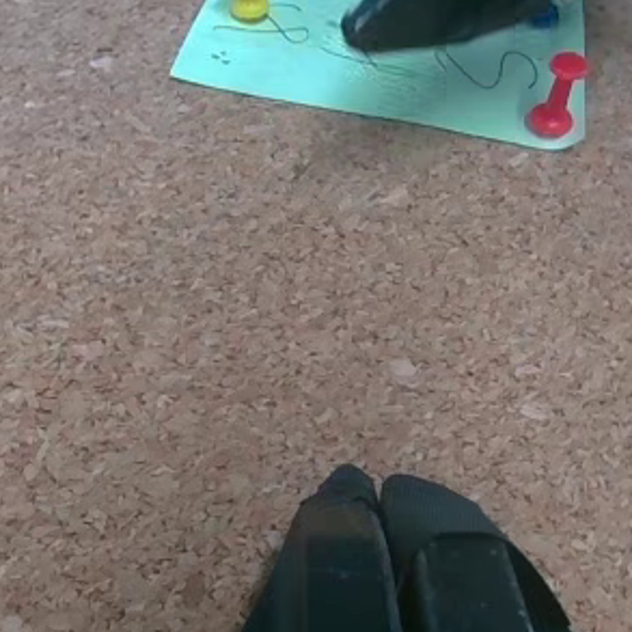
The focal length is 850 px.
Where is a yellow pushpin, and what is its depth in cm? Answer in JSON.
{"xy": [249, 7], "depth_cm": 16.6}
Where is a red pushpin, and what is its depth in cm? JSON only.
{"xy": [551, 119], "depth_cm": 15.2}
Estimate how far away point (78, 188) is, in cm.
13.7
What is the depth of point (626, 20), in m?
0.178
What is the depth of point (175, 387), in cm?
11.6
